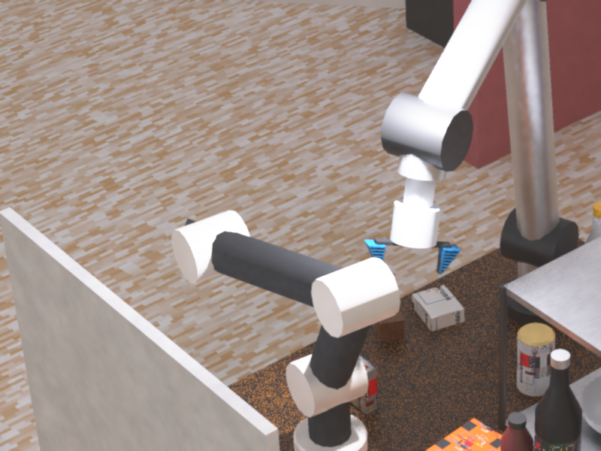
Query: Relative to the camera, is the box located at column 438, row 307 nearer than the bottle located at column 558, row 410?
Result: Nope
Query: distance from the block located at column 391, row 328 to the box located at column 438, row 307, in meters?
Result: About 0.11m
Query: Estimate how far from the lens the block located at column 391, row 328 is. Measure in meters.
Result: About 3.45m
